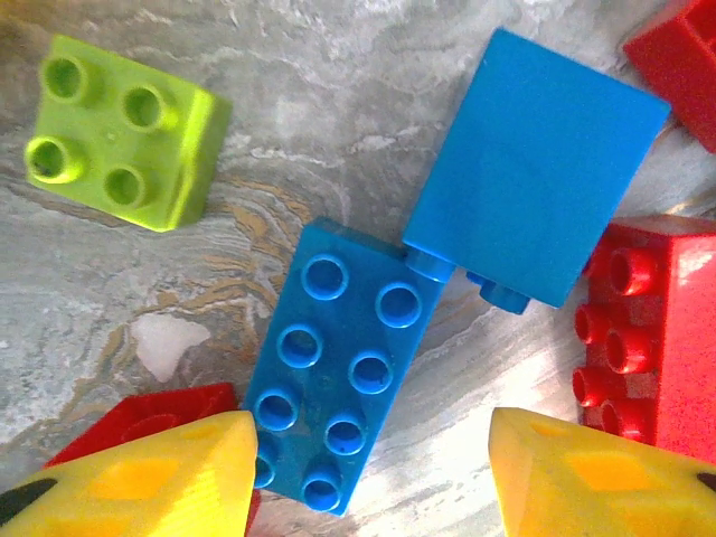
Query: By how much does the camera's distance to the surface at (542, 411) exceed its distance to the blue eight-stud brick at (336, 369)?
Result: 2cm.
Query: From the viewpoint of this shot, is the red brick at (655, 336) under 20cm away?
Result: Yep.
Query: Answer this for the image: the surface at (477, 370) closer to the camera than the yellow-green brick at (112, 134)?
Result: Nope.
